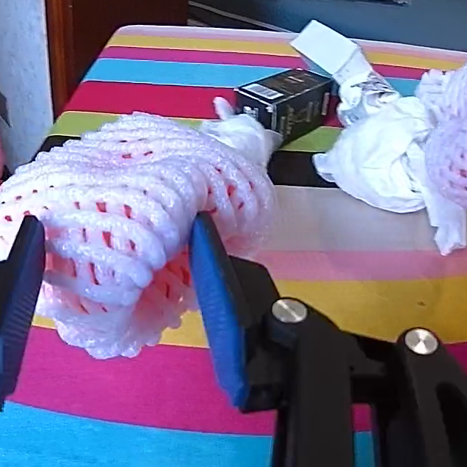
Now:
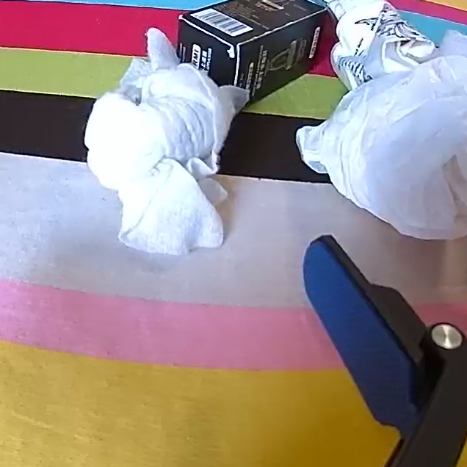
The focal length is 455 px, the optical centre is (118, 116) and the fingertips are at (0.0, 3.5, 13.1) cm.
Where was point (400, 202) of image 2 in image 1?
[378, 188]
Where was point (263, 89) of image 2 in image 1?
[292, 135]
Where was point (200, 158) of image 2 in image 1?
[255, 165]
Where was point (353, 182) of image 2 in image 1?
[349, 181]
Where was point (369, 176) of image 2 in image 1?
[357, 175]
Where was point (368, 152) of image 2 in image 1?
[355, 160]
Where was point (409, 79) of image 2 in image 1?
[378, 114]
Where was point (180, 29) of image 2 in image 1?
[236, 96]
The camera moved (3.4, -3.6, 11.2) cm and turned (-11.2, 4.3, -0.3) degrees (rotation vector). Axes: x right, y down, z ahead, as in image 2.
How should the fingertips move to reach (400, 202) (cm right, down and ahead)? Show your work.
Match in image 1: (378, 188)
Lens distortion: large, but it mostly cancels out here
Without the rotation = (378, 188) rotated by (11.2, -4.3, 0.3) degrees = (332, 99)
Shift in y = 99 - 202 = -103 px
Pixels from centre = 99 - 116 = -17 px
Depth = (focal length * move down - pixels from centre * move ahead) / shift = (455 * (-3.6) - (-17) * 11.2) / (-103) = (-1638 - (-190.4)) / (-103) = -1447.6 / (-103) = 14.1 cm
Right of the camera ~ 10.3 cm
Down from the camera ~ 3.1 cm
Offset = (right, down, depth) - fingertips = (10.3, 3.1, 14.1) - (0.0, 3.5, 13.1) = (10.3, -0.4, 1.0) cm
Is that point where the fingertips would close? no
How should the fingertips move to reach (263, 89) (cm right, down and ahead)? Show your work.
Match in image 1: (292, 135)
Lens distortion: too large to triangulate
Depth ~ 22.4 cm
Right of the camera ~ 7.4 cm
Down from the camera ~ -1.4 cm
Offset = (right, down, depth) - fingertips = (7.4, -1.4, 22.4) - (0.0, 3.5, 13.1) = (7.4, -4.9, 9.3) cm
Is that point where the fingertips would close? no
